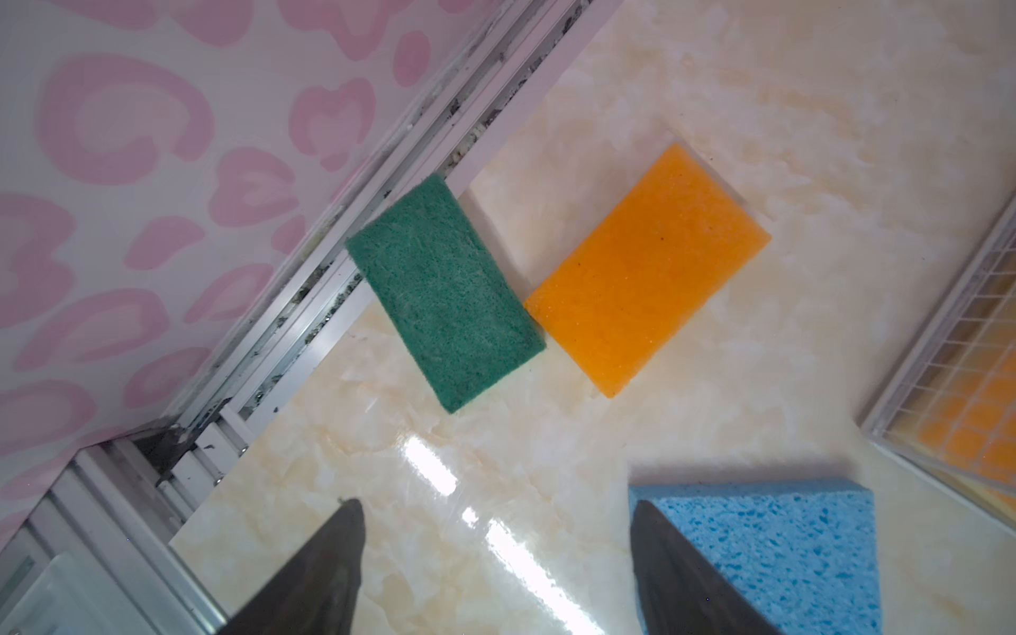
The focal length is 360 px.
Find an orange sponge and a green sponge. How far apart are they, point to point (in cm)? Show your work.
Orange sponge: at (679, 236), depth ≈ 19.0 cm
Green sponge: at (463, 323), depth ≈ 20.5 cm
Difference across the image ≈ 12.5 cm
Depth difference = 20.5 - 19.0 = 1.5 cm
Straight-line distance = √(difference across the image² + depth difference²) = √(12.5² + 1.5²) = 12.6 cm
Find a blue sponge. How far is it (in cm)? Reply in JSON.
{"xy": [785, 536], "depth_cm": 18.8}
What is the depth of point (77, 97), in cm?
13.3
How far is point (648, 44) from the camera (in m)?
0.21
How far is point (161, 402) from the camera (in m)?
0.29
